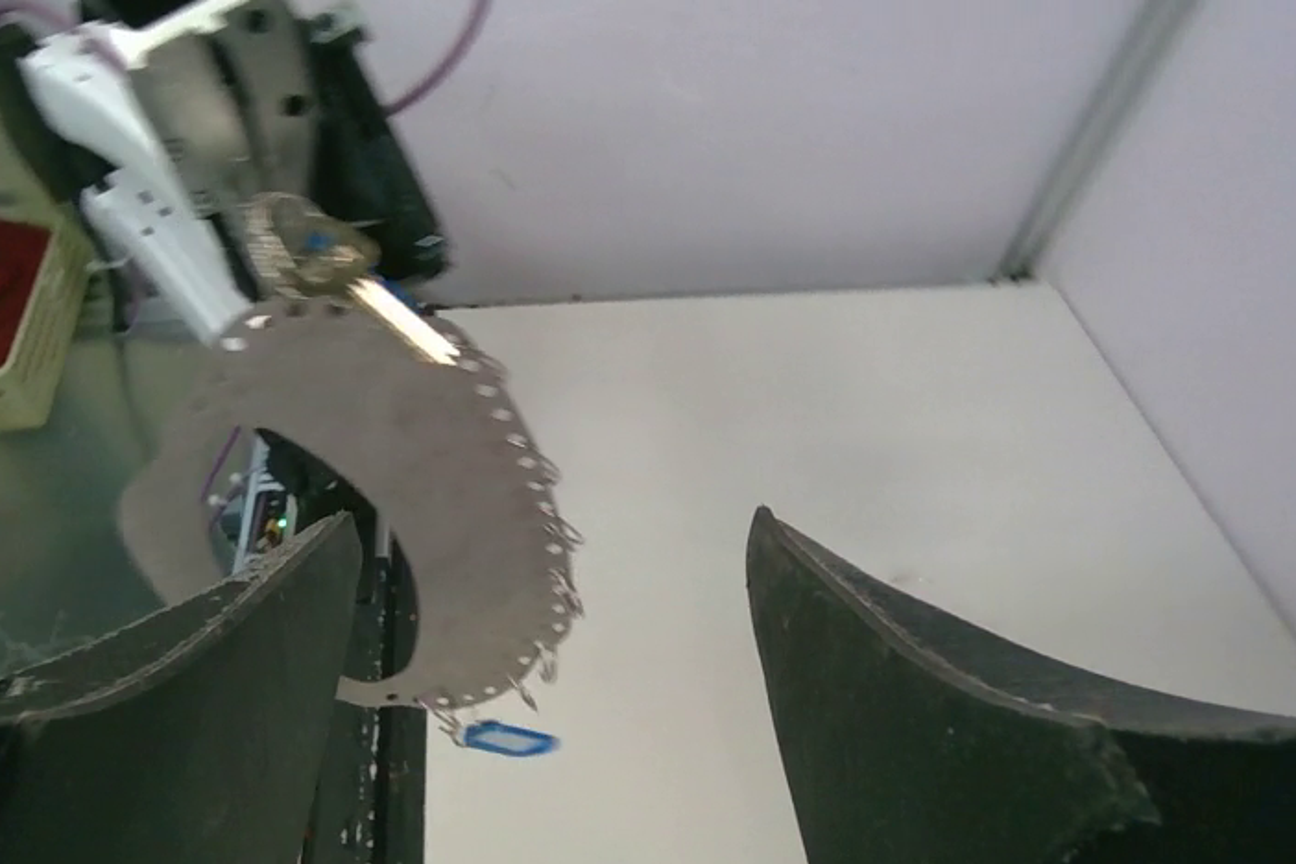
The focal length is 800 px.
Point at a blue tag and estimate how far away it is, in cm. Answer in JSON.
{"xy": [504, 739], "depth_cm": 59.1}
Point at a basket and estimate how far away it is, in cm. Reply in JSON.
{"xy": [0, 397], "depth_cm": 71.9}
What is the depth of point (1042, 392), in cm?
80.5
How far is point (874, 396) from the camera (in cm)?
79.8
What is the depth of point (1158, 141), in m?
0.745
